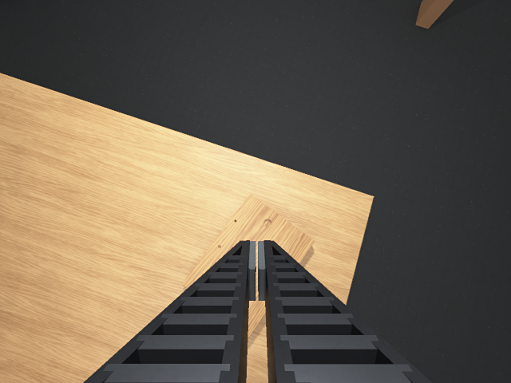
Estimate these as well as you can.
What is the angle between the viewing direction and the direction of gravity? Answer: About 9 degrees.
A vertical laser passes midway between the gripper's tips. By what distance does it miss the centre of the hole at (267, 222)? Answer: About 3 cm.
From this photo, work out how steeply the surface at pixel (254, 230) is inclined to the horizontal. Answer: About 0 degrees.
